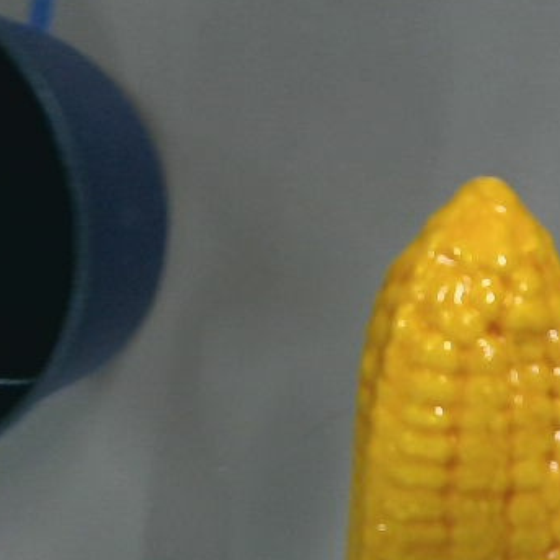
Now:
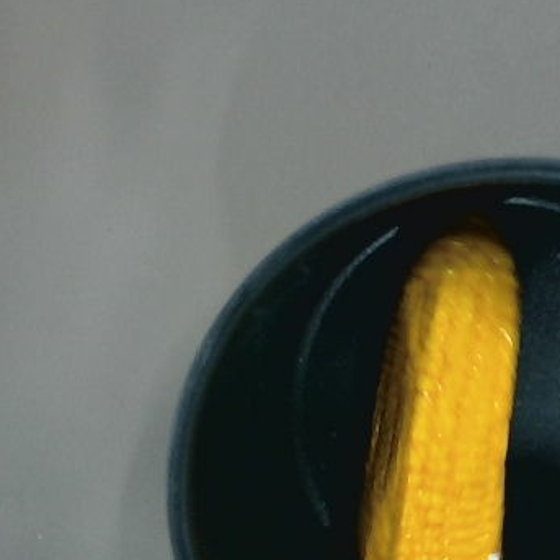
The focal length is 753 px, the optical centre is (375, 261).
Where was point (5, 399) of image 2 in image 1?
out of view
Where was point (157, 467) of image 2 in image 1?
out of view
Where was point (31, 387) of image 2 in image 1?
out of view
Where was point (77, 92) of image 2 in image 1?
out of view
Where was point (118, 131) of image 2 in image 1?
out of view
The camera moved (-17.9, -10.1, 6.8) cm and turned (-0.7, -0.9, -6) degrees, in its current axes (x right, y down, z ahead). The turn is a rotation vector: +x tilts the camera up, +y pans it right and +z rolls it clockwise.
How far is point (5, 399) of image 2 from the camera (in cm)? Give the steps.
Match in image 1: out of view, so can't triangulate
Estimated depth ≈ 29.4 cm
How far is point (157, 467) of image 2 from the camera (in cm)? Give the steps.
Match in image 1: out of view, so can't triangulate
Estimated depth ≈ 28.8 cm
